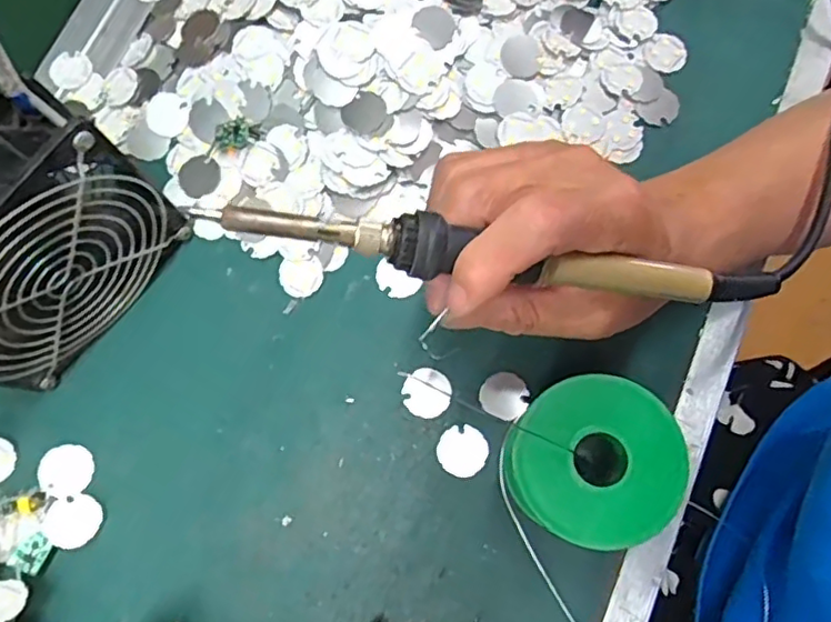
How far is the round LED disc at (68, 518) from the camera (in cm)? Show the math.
Endpoints: (41, 521), (103, 521)
Real size ≈ 3.1 cm
Size in pixels = 103 − 41 = 62 px
Focal length ≈ 650 px
Distance = focal length × real size ÷ size in pixels = 650 × 3.1 ÷ 62 = 32.5 cm
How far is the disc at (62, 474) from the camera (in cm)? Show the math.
Endpoints: (36, 470), (94, 470)
Real size ≈ 3.0 cm
Size in pixels = 94 − 36 = 58 px
Distance = focal length × real size ÷ size in pixels = 650 × 3.0 ÷ 58 = 33.6 cm
